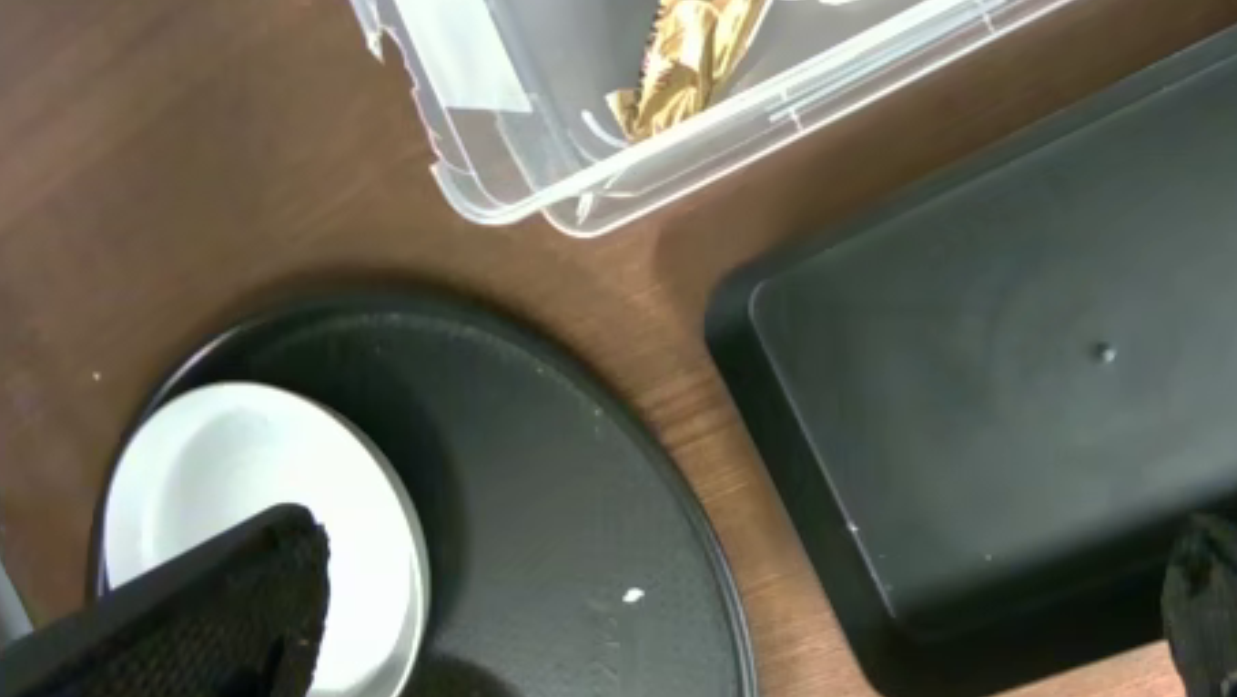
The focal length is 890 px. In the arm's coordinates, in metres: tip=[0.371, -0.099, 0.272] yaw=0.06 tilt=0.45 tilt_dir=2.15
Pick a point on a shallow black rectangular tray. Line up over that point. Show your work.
Shallow black rectangular tray: at (1224, 307)
Where the gripper would land: (903, 292)
Error right in the image ≈ 0.120 m
Error up in the image ≈ -0.001 m
Image right, in the arm's axes = (cos(yaw), sin(yaw)) = (cos(0.06), sin(0.06)) = (0.998, 0.060)
Image up, in the arm's axes = (-sin(yaw), cos(yaw)) = (-0.060, 0.998)
Move = error right * image right + error up * image up = 0.120 * (0.998, 0.060) + (-0.001) * (-0.060, 0.998) = (0.120, 0.006) m
Target = tip + move = (0.371, -0.099) + (0.120, 0.006) = (0.491, -0.093) m
Length of the move = sqrt(0.120^2 + 0.006^2) = 0.120 m
Lined up before the move (within 0.02 m)? 0.120 >= 0.02, so no
